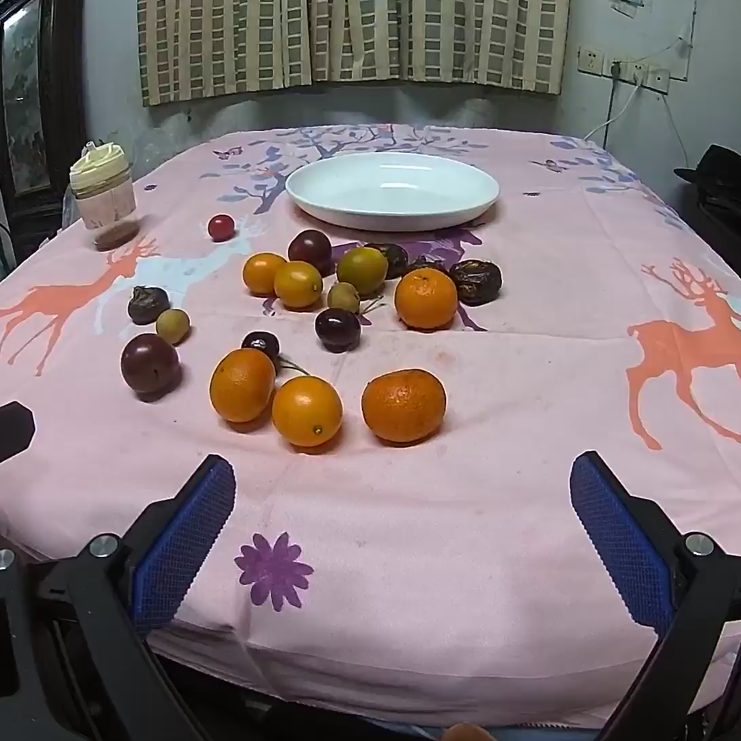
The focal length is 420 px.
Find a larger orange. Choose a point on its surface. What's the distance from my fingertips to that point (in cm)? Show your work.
Where the fingertips would meet: pixel (408, 455), depth ≈ 12.9 cm
Larger orange: pixel (426, 295), depth ≈ 28.7 cm
Ahead = object depth − fingertip depth = 28.7 − 12.9 = 15.8 cm
Right of the fingertips ≈ 1.4 cm
Down from the fingertips ≈ -6.7 cm
Total distance = √(ahead² + right² + down²) = √(15.8² + 1.4² + (-6.7)²) = 17.2 cm
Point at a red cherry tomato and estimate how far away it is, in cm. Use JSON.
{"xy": [223, 227], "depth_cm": 41.9}
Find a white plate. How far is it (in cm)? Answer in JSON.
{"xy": [362, 191], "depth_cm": 52.4}
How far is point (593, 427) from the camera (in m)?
0.223
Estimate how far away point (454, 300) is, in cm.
29.3
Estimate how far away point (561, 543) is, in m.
0.161
